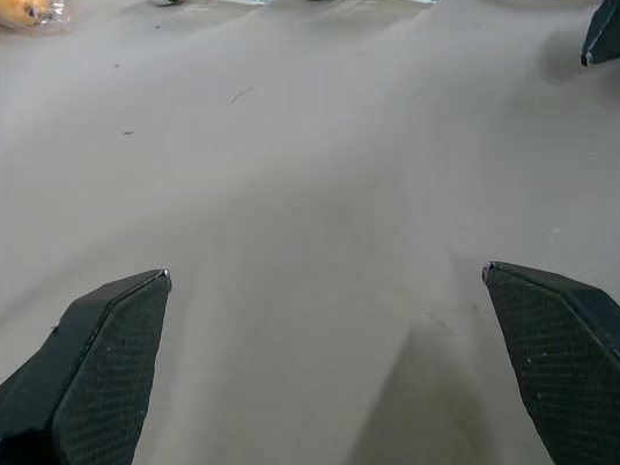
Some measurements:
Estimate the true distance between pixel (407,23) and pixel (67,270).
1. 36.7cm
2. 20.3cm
2. 20.3cm
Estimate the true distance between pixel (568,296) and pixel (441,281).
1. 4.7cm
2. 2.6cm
1. 4.7cm
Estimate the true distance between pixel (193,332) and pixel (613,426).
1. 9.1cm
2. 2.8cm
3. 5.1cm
1. 9.1cm
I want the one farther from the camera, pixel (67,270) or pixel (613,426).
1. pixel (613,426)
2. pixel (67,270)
2. pixel (67,270)
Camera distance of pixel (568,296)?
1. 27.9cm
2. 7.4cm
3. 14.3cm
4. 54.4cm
2. 7.4cm
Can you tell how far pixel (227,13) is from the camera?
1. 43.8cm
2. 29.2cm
2. 29.2cm
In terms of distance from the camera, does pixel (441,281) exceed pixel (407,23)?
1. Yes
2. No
2. No
